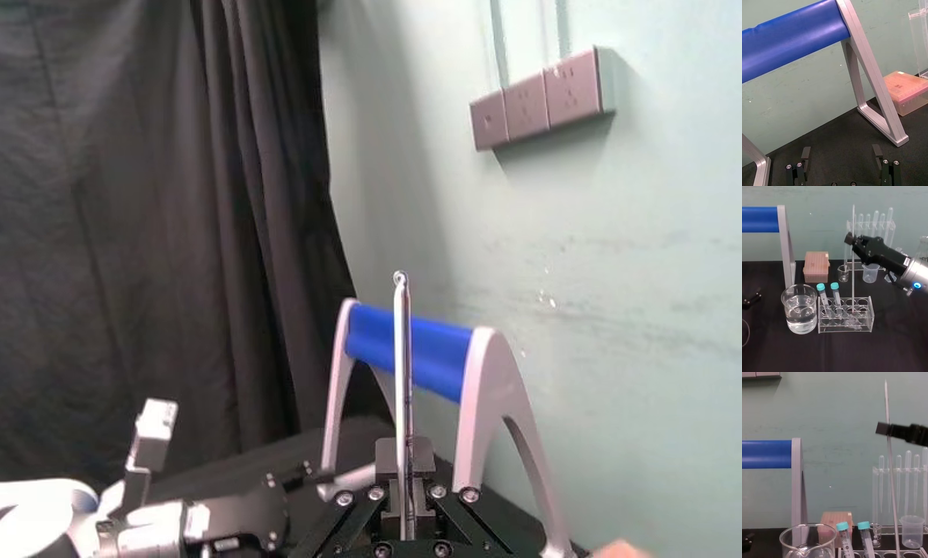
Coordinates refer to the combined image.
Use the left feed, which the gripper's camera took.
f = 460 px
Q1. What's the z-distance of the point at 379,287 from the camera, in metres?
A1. 1.384 metres.

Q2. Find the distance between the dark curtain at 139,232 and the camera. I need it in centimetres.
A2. 119.8 centimetres.

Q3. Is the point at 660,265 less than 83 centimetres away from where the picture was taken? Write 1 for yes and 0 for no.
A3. 1

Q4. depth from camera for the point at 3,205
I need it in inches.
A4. 45.1 inches.

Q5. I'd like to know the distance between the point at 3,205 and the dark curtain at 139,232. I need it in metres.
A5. 0.332 metres.

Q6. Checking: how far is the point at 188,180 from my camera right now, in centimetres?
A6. 119.1 centimetres.

